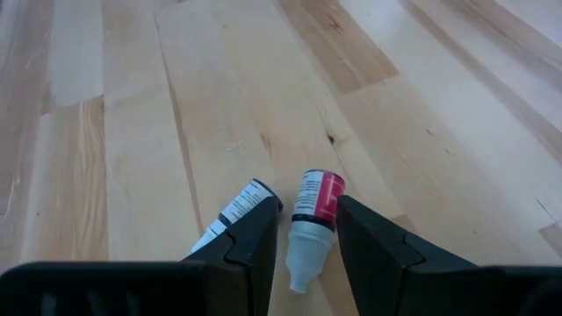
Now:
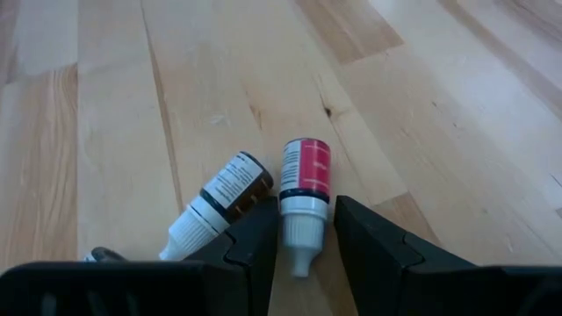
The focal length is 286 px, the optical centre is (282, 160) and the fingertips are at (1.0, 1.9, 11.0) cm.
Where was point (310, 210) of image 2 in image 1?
[319, 237]
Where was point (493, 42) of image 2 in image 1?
[482, 72]
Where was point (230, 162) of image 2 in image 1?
[244, 189]
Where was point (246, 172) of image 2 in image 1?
[258, 198]
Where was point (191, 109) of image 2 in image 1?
[208, 137]
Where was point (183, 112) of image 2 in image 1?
[201, 140]
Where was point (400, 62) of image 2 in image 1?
[397, 92]
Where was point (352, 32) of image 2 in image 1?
[351, 63]
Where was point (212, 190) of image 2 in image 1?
[229, 214]
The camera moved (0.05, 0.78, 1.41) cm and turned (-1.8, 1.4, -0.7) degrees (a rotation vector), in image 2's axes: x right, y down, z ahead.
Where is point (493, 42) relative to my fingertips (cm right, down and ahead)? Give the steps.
In image 1: (482, 72)
Lens distortion: small
Corrected for the turn = (482, 72) rotated by (1.8, -1.4, 0.7) degrees = (475, 66)
Shift in y = 66 − 42 = 24 px
Pixels from centre = 66 − 160 = -94 px
Depth = (focal length × move down − pixels from centre × move ahead) / shift = (286 × 0.78 − (-94) × 1.41) / 24 = (223.08 − (-132.54)) / 24 = 355.62 / 24 = 14.8 cm
Right of the camera ≈ 11.1 cm
Down from the camera ≈ -6.2 cm
Offset = (right, down, depth) − fingertips = (11.1, -6.2, 14.8) − (1.0, 1.9, 11.0) = (10.1, -8.1, 3.8) cm
Between the fingers? no
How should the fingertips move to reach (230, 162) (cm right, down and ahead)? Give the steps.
In image 1: (244, 189)
Lens distortion: small
Corrected for the turn = (244, 189) rotated by (1.8, -1.4, 0.7) degrees = (237, 180)
Shift in y = 180 − 162 = 18 px
Pixels from centre = 180 − 160 = 20 px
Depth = (focal length × move down − pixels from centre × move ahead) / shift = (286 × 0.78 − 20 × 1.41) / 18 = (223.08 − 28.2) / 18 = 194.88 / 18 = 10.8 cm
Right of the camera = (x − centre x) × depth / focal length = (230 − 282) × 10.8 / 286 = -2.0 cm
Down from the camera = (y − centre y) × depth / focal length = (162 − 160) × 10.8 / 286 = 0.1 cm
Offset = (right, down, depth) − fingertips = (-2.0, 0.1, 10.8) − (1.0, 1.9, 11.0) = (-3.0, -1.8, -0.2) cm
Between the fingers? maybe
